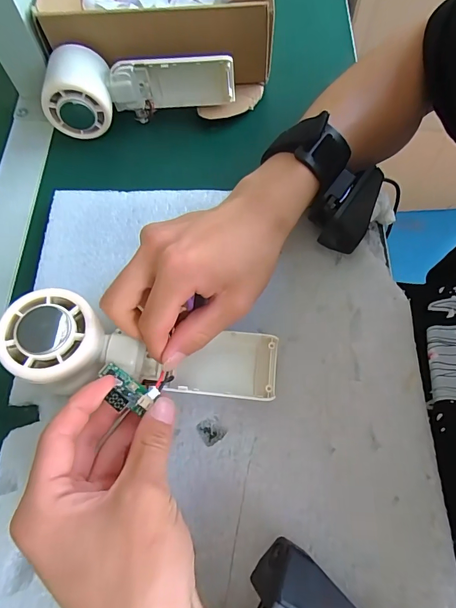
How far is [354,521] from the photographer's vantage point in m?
0.226

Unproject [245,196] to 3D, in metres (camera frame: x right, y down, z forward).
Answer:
(0.012, -0.068, 0.244)

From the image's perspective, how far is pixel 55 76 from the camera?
0.323m

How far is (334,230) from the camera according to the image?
0.278 m

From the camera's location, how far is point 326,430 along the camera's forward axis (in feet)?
0.818

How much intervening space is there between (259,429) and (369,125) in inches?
9.66

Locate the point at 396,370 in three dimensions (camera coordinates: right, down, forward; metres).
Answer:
(0.116, 0.046, 0.259)

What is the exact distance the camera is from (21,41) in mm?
340

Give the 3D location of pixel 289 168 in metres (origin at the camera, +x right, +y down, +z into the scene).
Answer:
(0.042, -0.092, 0.260)

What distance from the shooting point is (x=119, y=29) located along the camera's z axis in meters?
0.331

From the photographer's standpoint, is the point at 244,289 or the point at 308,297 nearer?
the point at 244,289

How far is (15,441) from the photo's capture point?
0.251 metres

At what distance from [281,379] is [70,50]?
328 mm

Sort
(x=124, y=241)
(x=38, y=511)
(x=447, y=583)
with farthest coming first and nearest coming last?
(x=124, y=241) → (x=447, y=583) → (x=38, y=511)

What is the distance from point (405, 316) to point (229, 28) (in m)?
0.284

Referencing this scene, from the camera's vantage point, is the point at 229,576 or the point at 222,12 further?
the point at 222,12

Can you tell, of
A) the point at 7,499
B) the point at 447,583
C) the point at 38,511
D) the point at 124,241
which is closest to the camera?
the point at 38,511

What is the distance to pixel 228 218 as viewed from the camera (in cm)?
22.9

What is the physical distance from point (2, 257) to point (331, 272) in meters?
0.270

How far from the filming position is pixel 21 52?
0.347 meters

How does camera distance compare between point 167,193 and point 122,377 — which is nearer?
point 122,377

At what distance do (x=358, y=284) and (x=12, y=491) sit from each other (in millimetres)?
273

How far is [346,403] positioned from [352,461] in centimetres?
3.6
